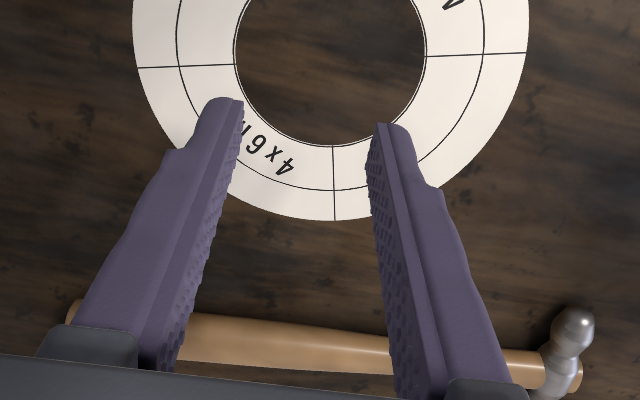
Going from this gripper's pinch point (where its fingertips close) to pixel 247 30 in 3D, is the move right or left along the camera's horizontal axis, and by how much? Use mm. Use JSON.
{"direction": "left", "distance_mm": 27}

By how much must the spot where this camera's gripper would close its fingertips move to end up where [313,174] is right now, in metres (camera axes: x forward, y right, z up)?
(0.099, 0.001, -0.008)

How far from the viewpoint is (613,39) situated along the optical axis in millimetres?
229

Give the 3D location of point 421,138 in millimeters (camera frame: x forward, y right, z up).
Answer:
(255, 50, 30)

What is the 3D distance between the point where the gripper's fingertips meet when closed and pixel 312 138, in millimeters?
89

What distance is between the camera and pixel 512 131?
25.3 centimetres

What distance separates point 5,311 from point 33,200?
0.296ft

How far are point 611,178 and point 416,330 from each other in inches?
8.77

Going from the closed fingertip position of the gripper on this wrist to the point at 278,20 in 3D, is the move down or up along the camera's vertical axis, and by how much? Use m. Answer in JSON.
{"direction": "up", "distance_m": 0.057}

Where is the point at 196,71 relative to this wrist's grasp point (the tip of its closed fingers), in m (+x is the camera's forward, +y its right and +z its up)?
(0.071, -0.052, 0.038)

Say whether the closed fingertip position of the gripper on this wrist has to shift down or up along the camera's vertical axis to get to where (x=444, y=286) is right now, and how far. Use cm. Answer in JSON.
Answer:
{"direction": "down", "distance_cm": 3.7}

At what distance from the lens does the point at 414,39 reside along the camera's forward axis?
23.0 cm

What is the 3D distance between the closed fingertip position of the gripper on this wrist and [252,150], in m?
0.097

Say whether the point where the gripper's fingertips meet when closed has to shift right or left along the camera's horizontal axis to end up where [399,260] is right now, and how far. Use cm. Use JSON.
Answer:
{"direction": "right", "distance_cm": 2.1}

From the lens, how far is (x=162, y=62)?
236 mm

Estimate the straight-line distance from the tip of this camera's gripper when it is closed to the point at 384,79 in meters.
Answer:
0.087

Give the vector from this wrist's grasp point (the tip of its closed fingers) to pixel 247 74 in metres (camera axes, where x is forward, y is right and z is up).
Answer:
(0.072, -0.029, 0.037)

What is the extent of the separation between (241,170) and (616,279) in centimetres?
22.4

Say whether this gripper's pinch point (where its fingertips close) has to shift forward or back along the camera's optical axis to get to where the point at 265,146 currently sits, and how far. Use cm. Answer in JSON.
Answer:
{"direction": "forward", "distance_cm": 9.1}

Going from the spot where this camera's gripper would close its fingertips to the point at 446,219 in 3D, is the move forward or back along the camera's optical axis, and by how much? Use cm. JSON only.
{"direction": "back", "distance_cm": 4.6}
